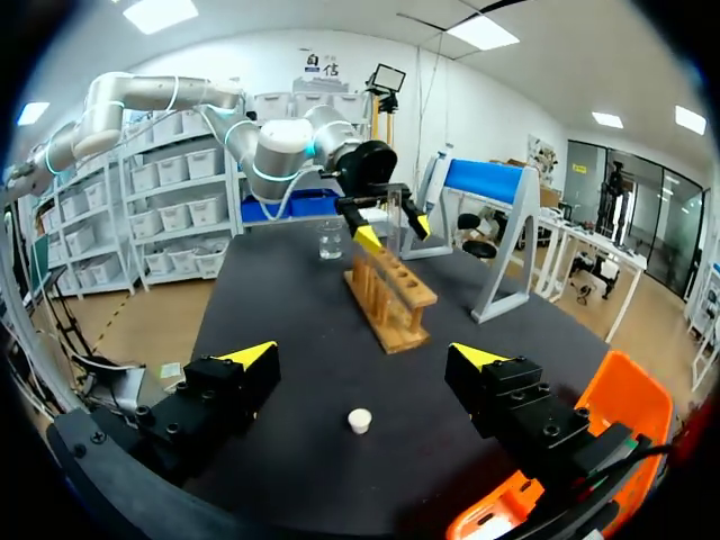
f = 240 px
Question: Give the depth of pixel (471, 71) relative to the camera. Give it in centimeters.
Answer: 233.1 cm

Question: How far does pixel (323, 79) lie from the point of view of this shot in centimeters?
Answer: 191.9 cm

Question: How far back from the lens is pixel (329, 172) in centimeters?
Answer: 39.3 cm

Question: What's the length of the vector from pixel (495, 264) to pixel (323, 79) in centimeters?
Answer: 256.8 cm

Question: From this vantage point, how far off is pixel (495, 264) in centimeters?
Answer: 35.1 cm

